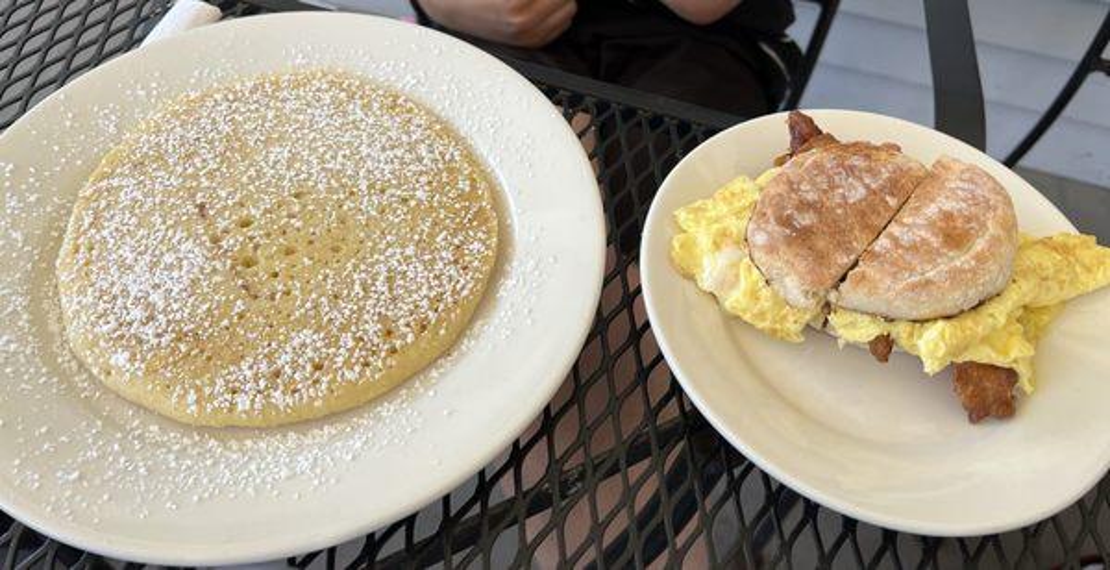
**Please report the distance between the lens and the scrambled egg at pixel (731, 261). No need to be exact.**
570mm

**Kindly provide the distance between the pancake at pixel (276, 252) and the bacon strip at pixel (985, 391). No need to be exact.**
292mm

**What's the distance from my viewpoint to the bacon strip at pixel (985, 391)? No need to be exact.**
541mm

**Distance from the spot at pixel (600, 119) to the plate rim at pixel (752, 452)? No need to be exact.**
223mm

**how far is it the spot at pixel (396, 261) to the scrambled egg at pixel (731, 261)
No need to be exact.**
139mm

